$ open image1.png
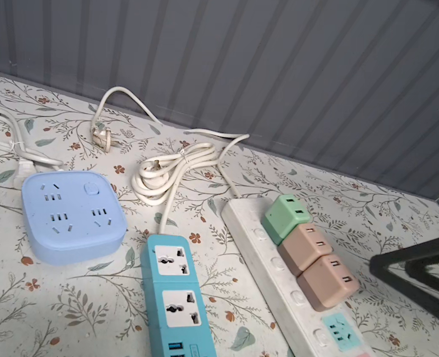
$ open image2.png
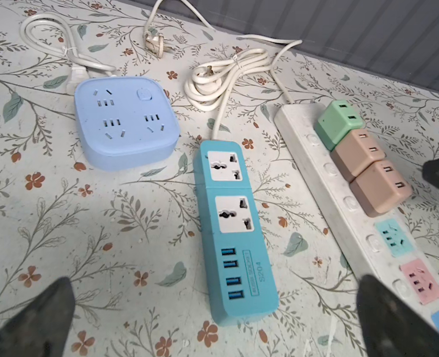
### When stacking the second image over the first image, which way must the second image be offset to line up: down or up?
down

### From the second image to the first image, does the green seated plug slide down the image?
yes

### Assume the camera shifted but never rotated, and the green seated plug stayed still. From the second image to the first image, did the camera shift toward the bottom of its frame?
no

